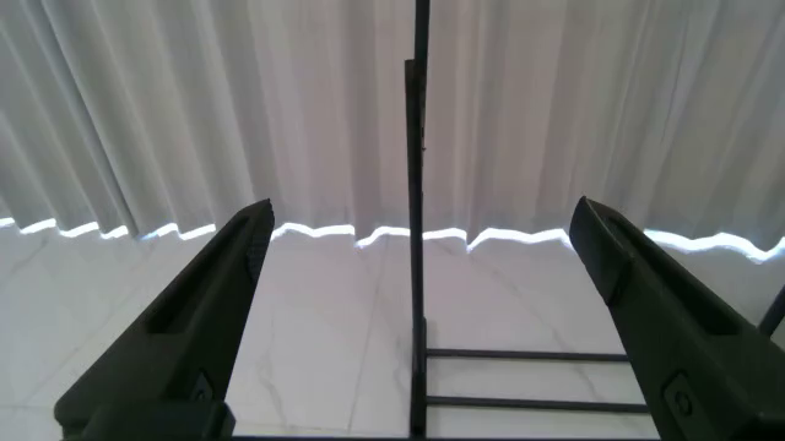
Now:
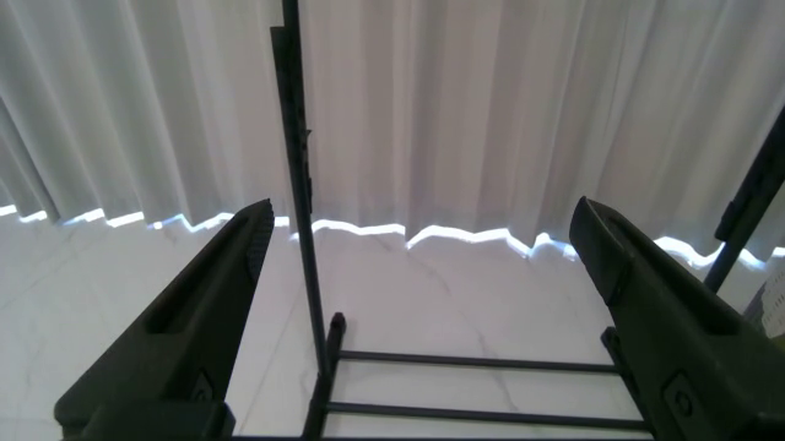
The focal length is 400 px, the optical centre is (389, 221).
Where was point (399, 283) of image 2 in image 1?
[467, 284]
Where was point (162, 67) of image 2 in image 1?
[239, 89]
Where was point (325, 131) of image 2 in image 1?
[386, 142]
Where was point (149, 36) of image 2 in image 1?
[229, 61]
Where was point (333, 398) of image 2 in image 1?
[428, 392]
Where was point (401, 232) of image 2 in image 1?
[461, 236]
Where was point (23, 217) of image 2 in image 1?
[105, 233]
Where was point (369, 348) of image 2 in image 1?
[453, 346]
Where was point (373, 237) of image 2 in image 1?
[433, 241]
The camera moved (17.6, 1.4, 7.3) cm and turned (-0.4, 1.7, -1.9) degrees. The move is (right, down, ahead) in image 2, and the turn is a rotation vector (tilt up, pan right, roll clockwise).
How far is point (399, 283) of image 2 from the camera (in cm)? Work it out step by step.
Match in image 1: (467, 284)
Lens distortion: small
Without the rotation = (467, 284) rotated by (0.4, -1.7, 1.9) degrees = (453, 283)
Shift in x = 453 - 399 = 54 px
Pixels from centre = 453 - 389 = 64 px
Depth = (focal length * move right - pixels from centre * move ahead) / shift = (400 * 17.6 - 64 * 7.3) / 54 = (7040 - 467.2) / 54 = 6572.8 / 54 = 121.7 cm
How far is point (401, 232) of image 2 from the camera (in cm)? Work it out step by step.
Match in image 1: (461, 236)
Lens distortion: small
Without the rotation = (461, 236) rotated by (0.4, -1.7, 1.9) degrees = (448, 235)
Shift in x = 448 - 401 = 47 px
Pixels from centre = 448 - 389 = 59 px
Depth = (focal length * move right - pixels from centre * move ahead) / shift = (400 * 17.6 - 59 * 7.3) / 47 = (7040 - 430.7) / 47 = 6609.3 / 47 = 140.6 cm
